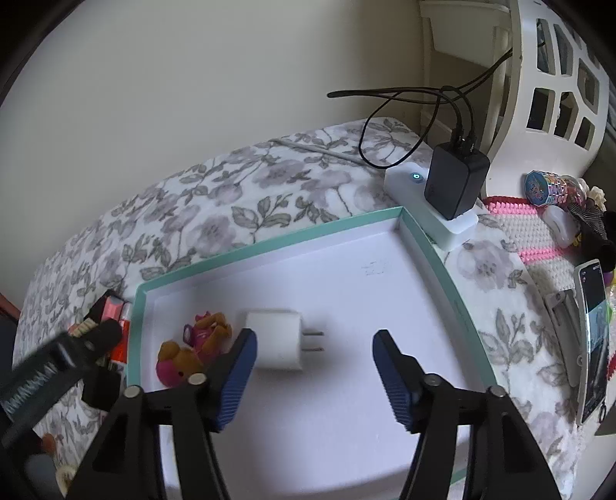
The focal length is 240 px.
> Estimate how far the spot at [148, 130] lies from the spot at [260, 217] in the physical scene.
13 inches.
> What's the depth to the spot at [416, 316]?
7 inches.
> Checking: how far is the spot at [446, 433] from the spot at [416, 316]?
6 inches.
